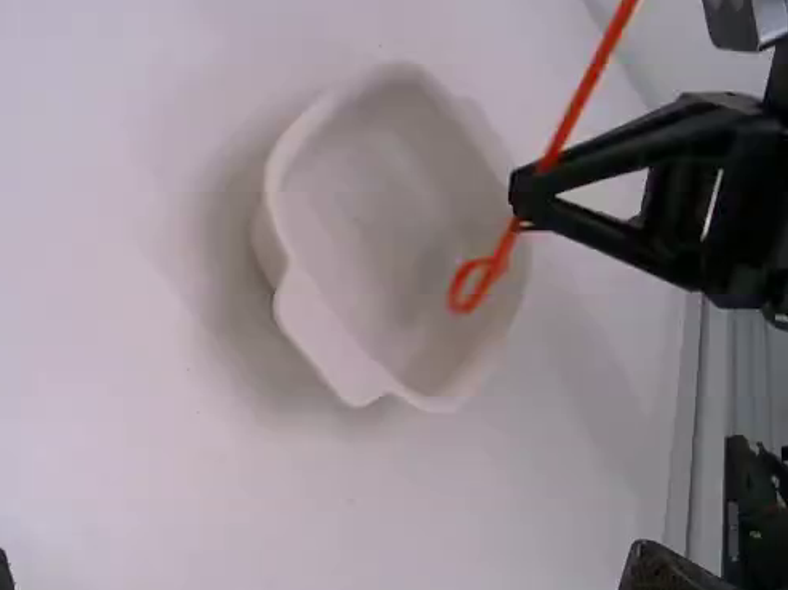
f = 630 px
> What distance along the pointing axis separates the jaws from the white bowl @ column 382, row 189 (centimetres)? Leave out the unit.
29.2
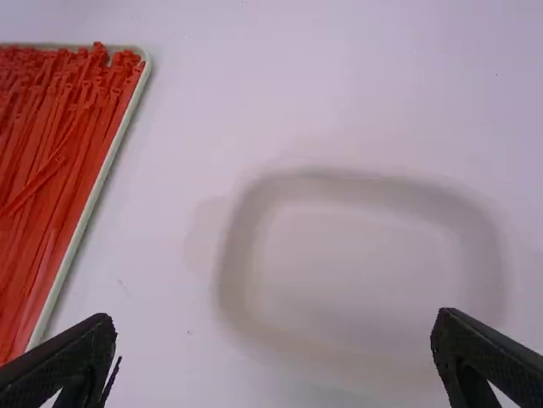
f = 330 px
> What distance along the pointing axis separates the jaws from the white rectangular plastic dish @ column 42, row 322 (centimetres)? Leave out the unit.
13.2
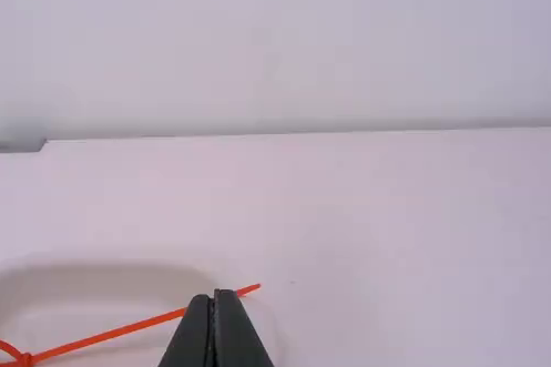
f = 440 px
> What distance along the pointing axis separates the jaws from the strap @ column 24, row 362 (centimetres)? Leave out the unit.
13.0
